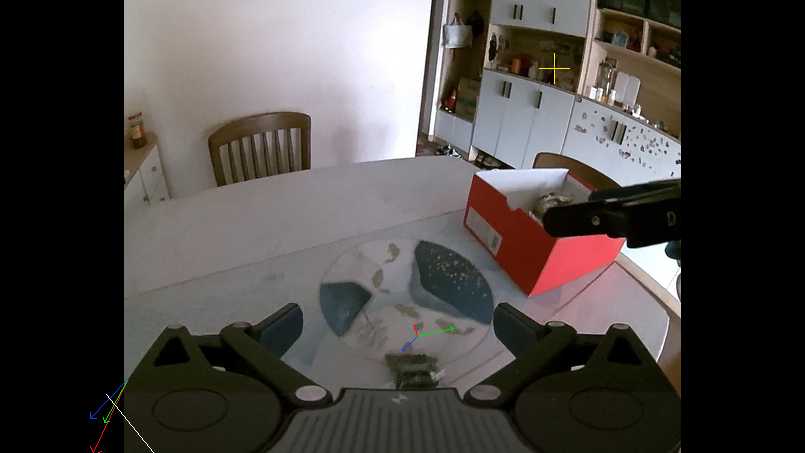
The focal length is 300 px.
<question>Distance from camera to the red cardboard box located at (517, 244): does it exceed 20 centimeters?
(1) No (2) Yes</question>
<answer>(2)</answer>
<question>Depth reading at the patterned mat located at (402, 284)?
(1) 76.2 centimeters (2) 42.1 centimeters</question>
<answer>(2)</answer>
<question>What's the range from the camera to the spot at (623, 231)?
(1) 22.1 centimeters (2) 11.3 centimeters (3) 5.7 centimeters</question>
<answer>(2)</answer>
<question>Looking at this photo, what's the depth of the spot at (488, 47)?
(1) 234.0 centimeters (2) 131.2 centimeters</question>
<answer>(1)</answer>
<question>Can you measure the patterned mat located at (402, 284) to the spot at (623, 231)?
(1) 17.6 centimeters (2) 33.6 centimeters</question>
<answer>(2)</answer>
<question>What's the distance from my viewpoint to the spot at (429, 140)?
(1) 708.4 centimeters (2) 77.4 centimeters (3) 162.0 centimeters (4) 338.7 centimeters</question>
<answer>(4)</answer>
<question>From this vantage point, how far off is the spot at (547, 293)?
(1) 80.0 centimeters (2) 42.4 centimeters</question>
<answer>(2)</answer>
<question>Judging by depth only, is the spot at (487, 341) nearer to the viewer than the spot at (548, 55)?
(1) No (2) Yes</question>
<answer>(2)</answer>
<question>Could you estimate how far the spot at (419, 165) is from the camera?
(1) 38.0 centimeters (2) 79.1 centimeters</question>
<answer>(2)</answer>
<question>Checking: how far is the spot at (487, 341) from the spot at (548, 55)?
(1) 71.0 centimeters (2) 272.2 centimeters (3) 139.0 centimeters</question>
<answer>(2)</answer>
